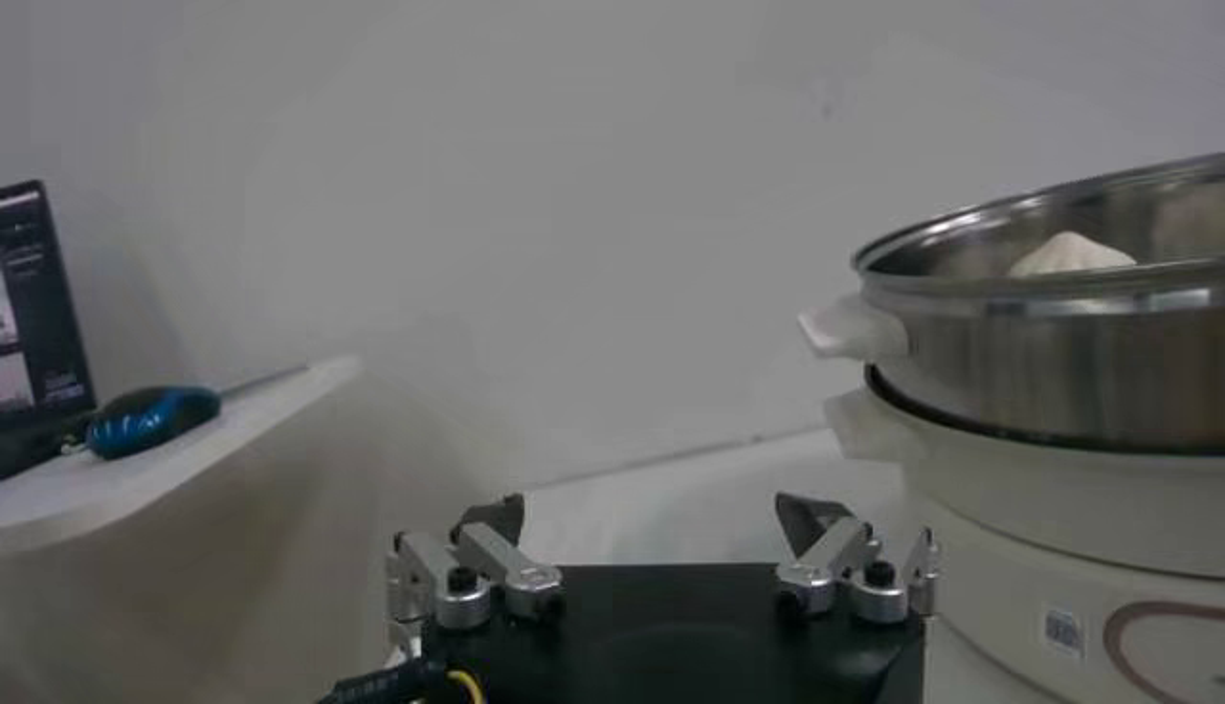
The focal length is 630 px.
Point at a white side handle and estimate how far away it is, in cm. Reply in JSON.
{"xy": [852, 331], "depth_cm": 33.1}
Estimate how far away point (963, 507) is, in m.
0.32
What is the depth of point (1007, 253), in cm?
43.9
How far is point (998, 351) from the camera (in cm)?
27.2
